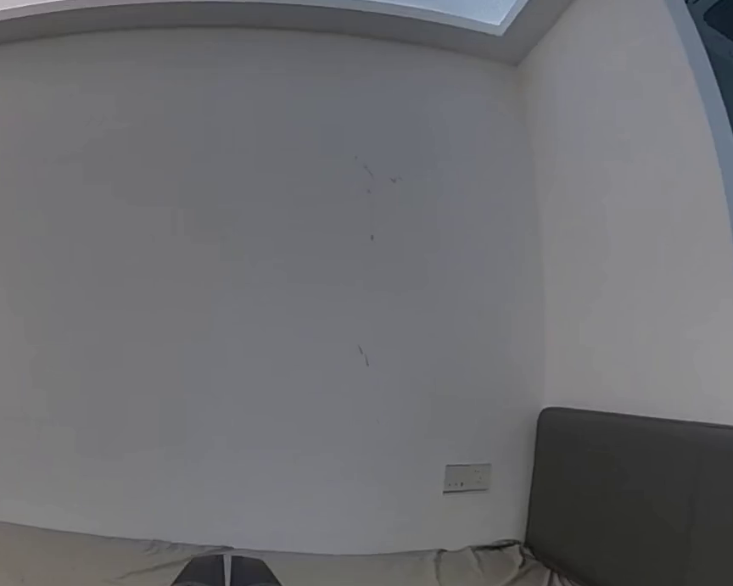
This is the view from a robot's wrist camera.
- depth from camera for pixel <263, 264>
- 152cm
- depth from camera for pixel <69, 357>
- 132cm
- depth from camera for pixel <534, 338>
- 171cm
